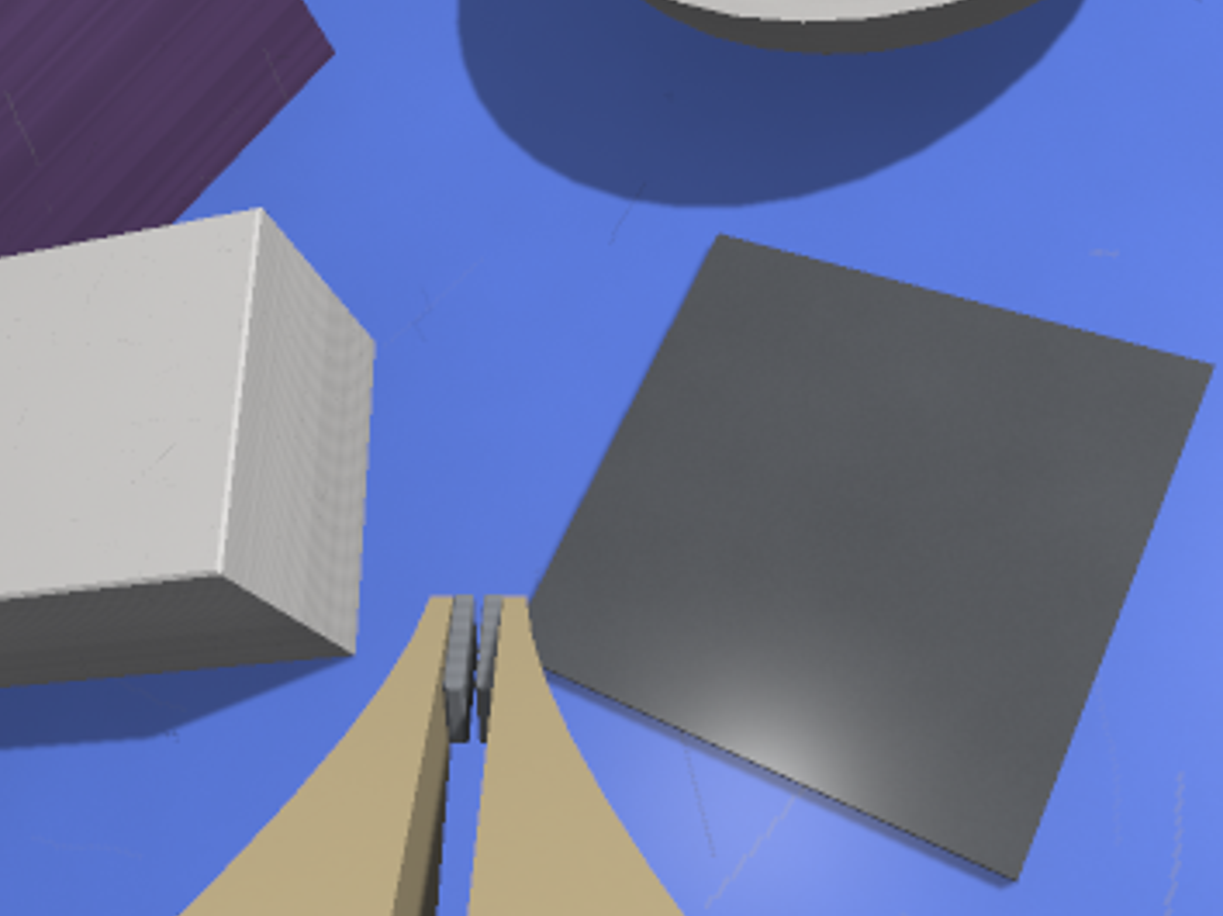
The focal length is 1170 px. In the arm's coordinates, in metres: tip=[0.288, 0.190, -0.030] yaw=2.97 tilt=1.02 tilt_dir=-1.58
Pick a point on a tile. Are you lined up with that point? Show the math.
Tile: pixel (872, 540)
Spot straight below the gripper: (582, 707)
Error right in the picture ≈ 0.042 m
Error up in the picture ≈ 0.020 m
Picture right, in the arm's axes = (cos(yaw), sin(yaw)) = (cos(2.97), sin(2.97)) = (-0.985, 0.171)
Picture up, in the arm's axes = (-sin(yaw), cos(yaw)) = (-0.171, -0.985)
Move = error right × picture right + error up × picture up = 0.042 × (-0.985, 0.171) + 0.020 × (-0.171, -0.985) = (-0.045, -0.013) m
New position = tip + move = (0.288, 0.190) + (-0.045, -0.013) = (0.243, 0.177) m
Distance to move = √((-0.045)² + (-0.013)²) = 0.047 m
Lined up (within 0.02 m)? 0.047 ≥ 0.02, so no
